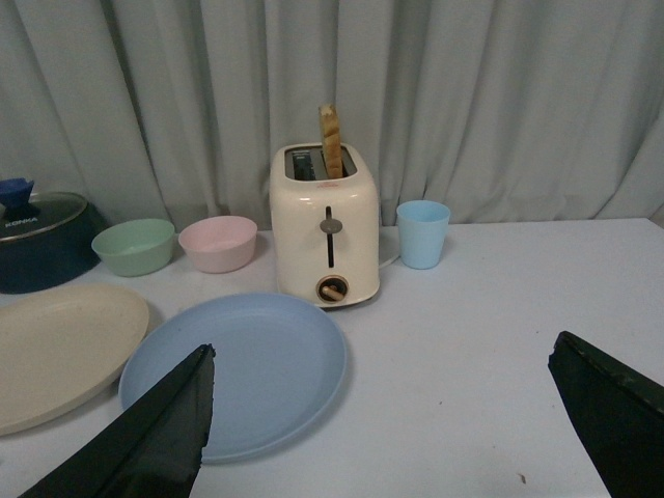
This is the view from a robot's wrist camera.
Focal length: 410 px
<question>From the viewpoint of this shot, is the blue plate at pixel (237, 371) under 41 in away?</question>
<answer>yes</answer>
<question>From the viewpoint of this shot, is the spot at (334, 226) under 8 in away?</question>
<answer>no</answer>
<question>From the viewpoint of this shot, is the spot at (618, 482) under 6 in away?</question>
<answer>yes</answer>
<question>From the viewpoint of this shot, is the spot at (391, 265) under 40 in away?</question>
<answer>yes</answer>
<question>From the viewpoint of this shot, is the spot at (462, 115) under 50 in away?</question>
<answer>yes</answer>
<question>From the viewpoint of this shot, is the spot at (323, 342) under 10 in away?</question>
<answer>no</answer>
